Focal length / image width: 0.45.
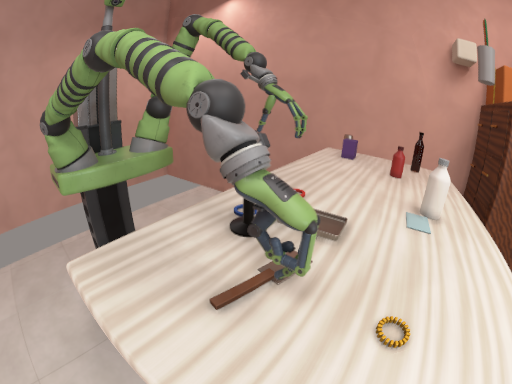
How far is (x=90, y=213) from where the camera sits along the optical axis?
0.906 metres

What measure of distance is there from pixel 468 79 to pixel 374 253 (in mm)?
1883

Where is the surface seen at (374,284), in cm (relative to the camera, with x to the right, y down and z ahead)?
(24.2, 18.9, 40.2)

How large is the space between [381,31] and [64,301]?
3152mm

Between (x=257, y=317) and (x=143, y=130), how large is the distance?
2.773ft

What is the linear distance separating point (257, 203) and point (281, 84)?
2.135 metres

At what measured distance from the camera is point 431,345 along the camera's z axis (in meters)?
0.242

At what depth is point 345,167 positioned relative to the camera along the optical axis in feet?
4.197

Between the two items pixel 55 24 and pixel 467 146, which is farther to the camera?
pixel 55 24

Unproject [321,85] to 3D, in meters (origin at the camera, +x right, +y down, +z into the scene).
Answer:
(0.597, -0.971, 1.893)

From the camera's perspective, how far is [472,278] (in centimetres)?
36.6

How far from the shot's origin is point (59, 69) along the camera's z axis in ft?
5.543

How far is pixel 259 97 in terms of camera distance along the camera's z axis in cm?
227.9

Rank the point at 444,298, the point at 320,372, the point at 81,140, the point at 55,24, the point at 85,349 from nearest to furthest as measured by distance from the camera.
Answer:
the point at 320,372, the point at 444,298, the point at 81,140, the point at 85,349, the point at 55,24

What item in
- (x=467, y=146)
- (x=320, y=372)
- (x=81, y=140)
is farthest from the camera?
(x=467, y=146)

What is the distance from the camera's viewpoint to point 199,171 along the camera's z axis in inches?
122.19

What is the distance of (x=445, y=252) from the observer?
48.2 centimetres

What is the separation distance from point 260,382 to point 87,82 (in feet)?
2.254

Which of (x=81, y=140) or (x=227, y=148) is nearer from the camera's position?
(x=227, y=148)

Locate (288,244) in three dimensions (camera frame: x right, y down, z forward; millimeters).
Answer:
(44, 72, 307)

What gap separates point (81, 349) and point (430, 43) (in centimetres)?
316.0

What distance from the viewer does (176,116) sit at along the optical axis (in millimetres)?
3070
